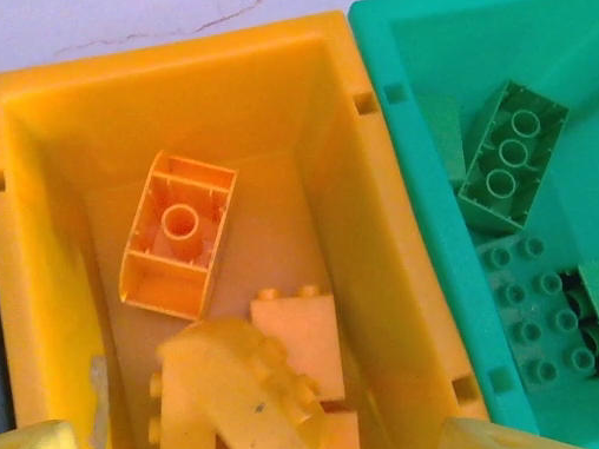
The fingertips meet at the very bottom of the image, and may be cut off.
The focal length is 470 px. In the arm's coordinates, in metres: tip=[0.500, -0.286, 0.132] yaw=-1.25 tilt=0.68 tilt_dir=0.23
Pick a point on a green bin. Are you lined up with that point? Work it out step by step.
Green bin: pixel (406, 164)
Where the gripper would land if it went straight down: (245, 422)
Offset right in the image ≈ 0.048 m
Offset up in the image ≈ 0.076 m
Image right, in the arm's axes = (cos(yaw), sin(yaw)) = (cos(-1.25), sin(-1.25)) = (0.315, -0.949)
Image up, in the arm's axes = (-sin(yaw), cos(yaw)) = (0.949, 0.315)
Move = offset right · image right + offset up · image up = 0.048 · (0.315, -0.949) + 0.076 · (0.949, 0.315) = (0.087, -0.022) m
Goal = tip + move = (0.500, -0.286) + (0.087, -0.022) = (0.587, -0.308) m
Distance to move = √(0.087² + (-0.022)²) = 0.090 m
Lined up (within 0.02 m)? 0.090 ≥ 0.02, so no
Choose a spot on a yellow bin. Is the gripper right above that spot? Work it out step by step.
Yellow bin: pixel (156, 72)
Where the gripper would land if it went straight down: (245, 422)
Offset right in the image ≈ -0.028 m
Offset up in the image ≈ 0.106 m
Image right, in the arm's axes = (cos(yaw), sin(yaw)) = (cos(-1.25), sin(-1.25)) = (0.315, -0.949)
Image up, in the arm's axes = (-sin(yaw), cos(yaw)) = (0.949, 0.315)
Move = offset right · image right + offset up · image up = -0.028 · (0.315, -0.949) + 0.106 · (0.949, 0.315) = (0.092, 0.060) m
Goal = tip + move = (0.500, -0.286) + (0.092, 0.060) = (0.592, -0.226) m
Distance to move = √(0.092² + 0.060²) = 0.110 m
Lined up (within 0.02 m)? 0.110 ≥ 0.02, so no
